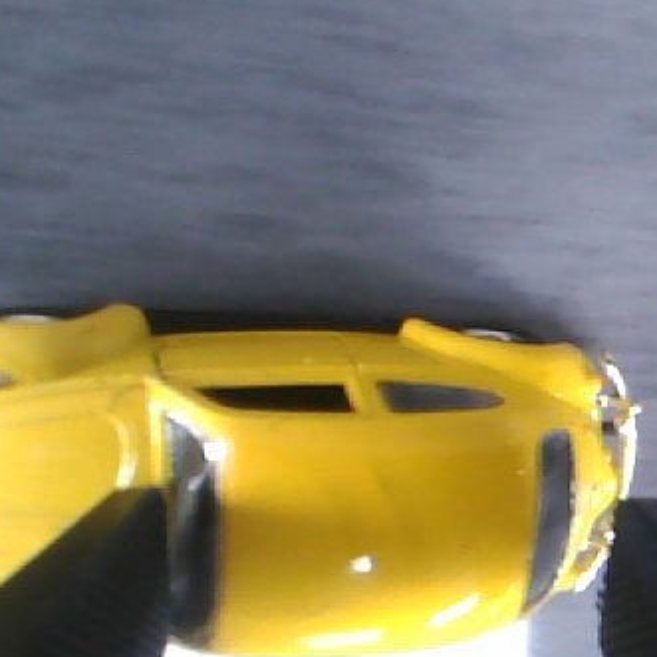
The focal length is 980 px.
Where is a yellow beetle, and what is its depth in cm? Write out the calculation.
Pixel: (382, 491)
Endpoints: (235, 651), (251, 330)
Size in the image = √((251 − 235)² + (651 − 330)²) = 321 px
Actual size ≈ 3.9 cm
Distance = focal length × actual size / size in the image = 980 × 3.9 / 321 = 11.9 cm
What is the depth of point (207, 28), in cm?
12.6
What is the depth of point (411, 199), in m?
0.140
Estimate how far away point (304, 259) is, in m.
0.137
